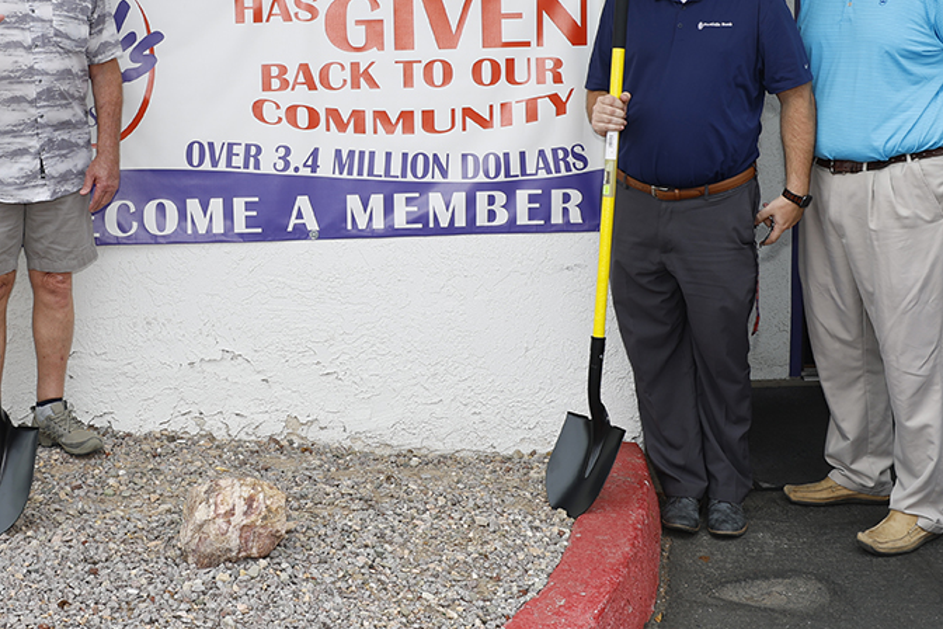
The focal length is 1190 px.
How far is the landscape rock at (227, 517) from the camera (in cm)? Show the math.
Endpoints: (182, 522), (286, 522)
Actual span ≈ 28.9 cm
Apparent span = 286 - 182 = 104 px
Distance from the camera = focal length × actual span / apparent span = 1190 × 28.9 / 104 = 330.7 cm
